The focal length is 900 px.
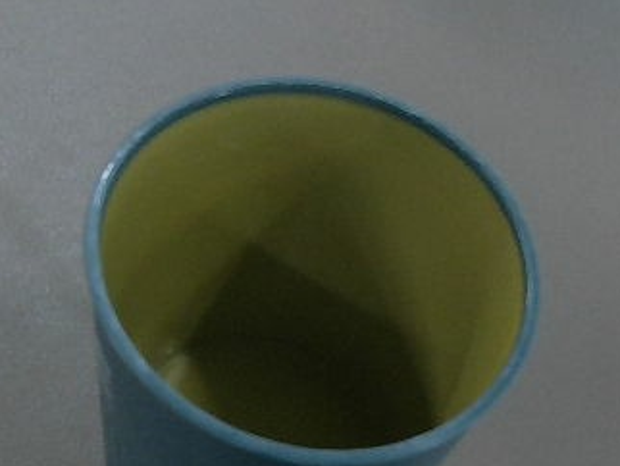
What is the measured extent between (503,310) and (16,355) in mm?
137

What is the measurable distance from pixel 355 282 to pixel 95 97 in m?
0.13

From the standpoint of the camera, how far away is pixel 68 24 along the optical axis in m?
0.32

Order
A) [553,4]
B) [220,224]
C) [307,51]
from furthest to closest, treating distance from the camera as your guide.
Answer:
[553,4] > [307,51] > [220,224]

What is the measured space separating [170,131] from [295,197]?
42 millimetres

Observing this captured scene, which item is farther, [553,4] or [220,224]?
[553,4]

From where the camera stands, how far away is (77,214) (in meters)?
0.27

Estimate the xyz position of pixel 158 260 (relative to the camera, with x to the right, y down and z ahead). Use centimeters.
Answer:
(-3.4, 0.6, 20.2)

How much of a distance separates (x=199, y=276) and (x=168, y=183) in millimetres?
41

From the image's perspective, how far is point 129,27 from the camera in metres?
0.33

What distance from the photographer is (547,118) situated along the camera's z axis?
338mm

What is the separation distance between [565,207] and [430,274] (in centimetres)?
12.8

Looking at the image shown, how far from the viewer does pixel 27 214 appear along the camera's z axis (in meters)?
0.27

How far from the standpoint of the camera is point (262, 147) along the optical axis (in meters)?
0.19

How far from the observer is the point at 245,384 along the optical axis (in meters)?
0.24

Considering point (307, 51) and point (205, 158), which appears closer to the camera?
point (205, 158)

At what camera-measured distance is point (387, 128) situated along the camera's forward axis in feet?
0.61

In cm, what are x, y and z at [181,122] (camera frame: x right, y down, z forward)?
(-2.4, -2.1, 17.4)

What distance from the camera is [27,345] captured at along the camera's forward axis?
9.57 inches

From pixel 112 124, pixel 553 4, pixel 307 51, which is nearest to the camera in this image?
pixel 112 124

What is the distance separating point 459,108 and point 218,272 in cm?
14.5

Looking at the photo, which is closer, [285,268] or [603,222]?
[285,268]

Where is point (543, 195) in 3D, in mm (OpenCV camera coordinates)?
(81, -13, 313)
